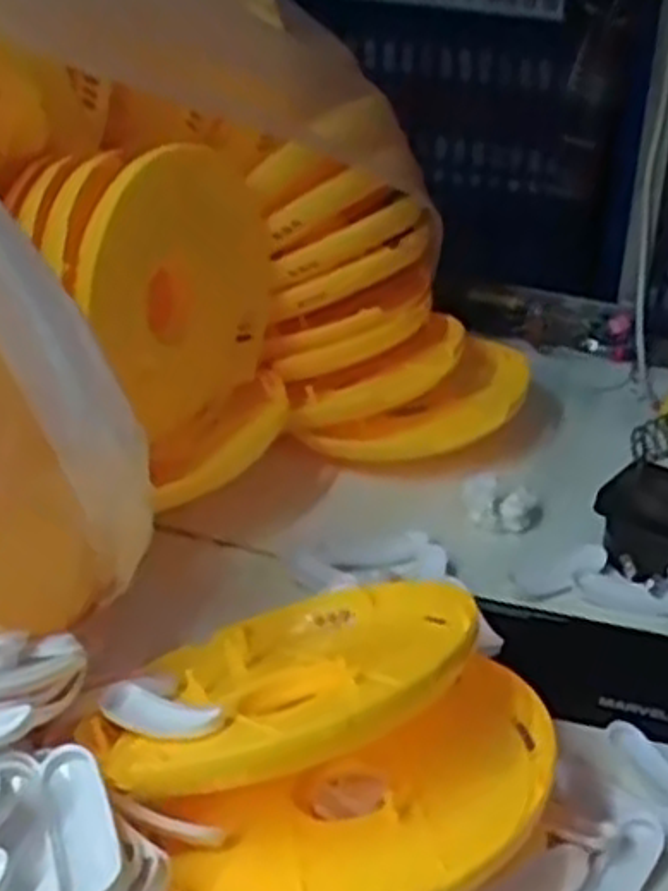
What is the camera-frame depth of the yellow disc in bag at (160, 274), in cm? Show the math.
Edges: (158, 146), (158, 443)
Actual span across the view ≈ 18.0 cm
Apparent span = 443 - 146 = 297 px
Focal length ≈ 1080 px
Distance from the camera = focal length · actual span / apparent span = 1080 · 18.0 / 297 = 65.5 cm
